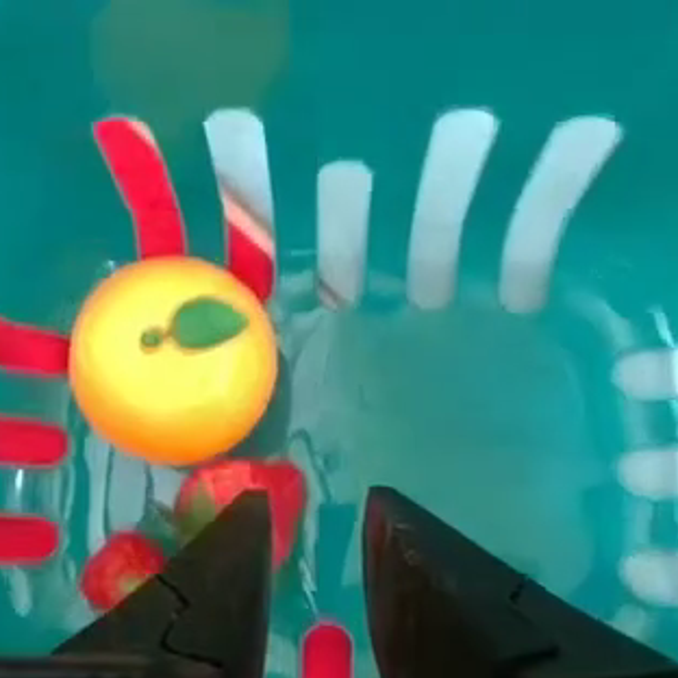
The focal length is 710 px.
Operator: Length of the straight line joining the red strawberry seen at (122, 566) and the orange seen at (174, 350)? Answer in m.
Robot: 0.063
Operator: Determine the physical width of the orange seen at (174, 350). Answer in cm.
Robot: 4.9
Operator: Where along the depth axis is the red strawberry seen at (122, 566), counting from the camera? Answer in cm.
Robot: 18.5
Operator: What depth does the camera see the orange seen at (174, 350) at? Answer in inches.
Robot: 6.3
